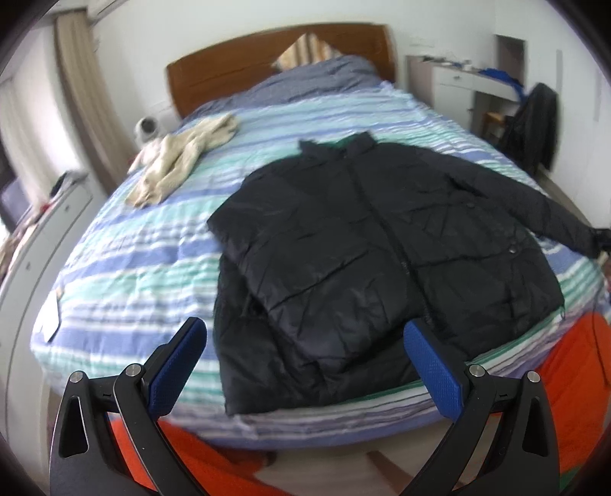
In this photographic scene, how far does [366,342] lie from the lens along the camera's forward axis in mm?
177

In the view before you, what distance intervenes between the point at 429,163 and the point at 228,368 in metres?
0.545

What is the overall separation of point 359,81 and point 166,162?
4.092 ft

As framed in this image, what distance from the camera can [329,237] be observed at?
283mm

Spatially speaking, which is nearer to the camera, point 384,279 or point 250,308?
point 384,279

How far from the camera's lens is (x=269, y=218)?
35.0 cm

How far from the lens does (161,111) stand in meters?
1.485

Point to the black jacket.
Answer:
(382, 244)

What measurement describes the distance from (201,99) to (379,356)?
194.1cm

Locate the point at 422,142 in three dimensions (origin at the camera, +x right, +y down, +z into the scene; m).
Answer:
(0.360, -0.347, 0.601)

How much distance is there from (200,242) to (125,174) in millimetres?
1975

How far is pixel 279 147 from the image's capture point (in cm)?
69.2

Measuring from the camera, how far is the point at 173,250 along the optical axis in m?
0.415

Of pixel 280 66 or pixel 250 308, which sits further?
pixel 280 66

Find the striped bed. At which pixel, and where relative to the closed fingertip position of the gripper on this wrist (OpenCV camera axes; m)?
(145, 260), offset (-0.326, -0.025, 0.277)

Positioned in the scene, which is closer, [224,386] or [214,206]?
[224,386]

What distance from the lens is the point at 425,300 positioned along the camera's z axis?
0.785ft

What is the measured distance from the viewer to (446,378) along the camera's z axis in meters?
0.064

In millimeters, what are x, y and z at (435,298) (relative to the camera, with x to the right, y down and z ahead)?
(148, 49, 237)
